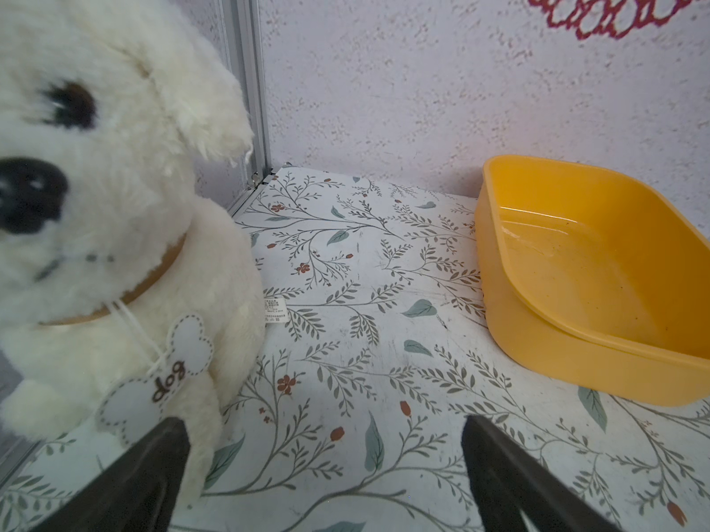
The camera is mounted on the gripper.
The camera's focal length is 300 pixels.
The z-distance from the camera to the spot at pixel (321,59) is 37.8 cm.
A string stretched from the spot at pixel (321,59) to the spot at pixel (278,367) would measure 35.7 cm.
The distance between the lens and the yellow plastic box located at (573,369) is 21.6 cm.
